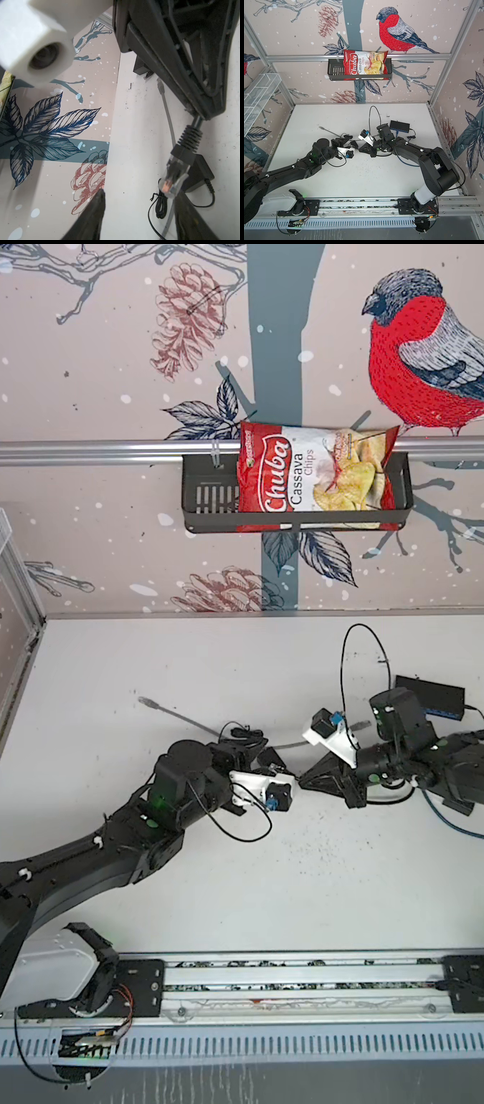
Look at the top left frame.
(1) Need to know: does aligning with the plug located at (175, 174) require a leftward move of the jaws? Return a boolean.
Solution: False
